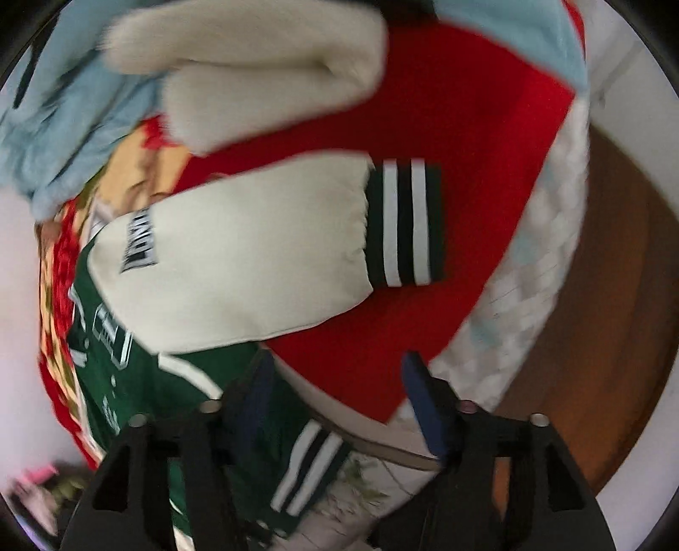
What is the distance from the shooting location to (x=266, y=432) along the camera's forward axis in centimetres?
17.4

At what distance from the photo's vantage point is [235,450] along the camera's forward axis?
6.5 centimetres

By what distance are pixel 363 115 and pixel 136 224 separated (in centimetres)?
23.4

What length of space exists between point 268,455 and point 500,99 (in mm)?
375

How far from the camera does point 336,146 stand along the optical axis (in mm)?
196

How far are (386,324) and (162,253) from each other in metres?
0.194

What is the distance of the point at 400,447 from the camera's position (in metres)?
0.152

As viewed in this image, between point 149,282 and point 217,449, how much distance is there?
0.625 feet

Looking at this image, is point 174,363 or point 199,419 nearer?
point 199,419

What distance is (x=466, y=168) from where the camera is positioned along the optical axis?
175mm

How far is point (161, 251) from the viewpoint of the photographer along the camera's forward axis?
187 millimetres

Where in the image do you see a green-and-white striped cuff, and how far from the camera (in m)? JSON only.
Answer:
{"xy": [405, 225], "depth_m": 0.154}

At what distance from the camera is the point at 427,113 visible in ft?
0.586

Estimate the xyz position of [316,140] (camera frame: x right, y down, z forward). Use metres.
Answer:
(-0.016, -0.125, 0.199)

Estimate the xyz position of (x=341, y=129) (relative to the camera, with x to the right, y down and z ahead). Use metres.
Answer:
(0.005, -0.133, 0.195)

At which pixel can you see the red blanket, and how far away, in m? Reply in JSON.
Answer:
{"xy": [446, 148], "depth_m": 0.177}

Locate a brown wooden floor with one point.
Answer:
(603, 305)

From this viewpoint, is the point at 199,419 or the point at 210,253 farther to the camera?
the point at 210,253

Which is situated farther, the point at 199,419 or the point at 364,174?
the point at 364,174

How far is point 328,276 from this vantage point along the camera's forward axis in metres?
0.164
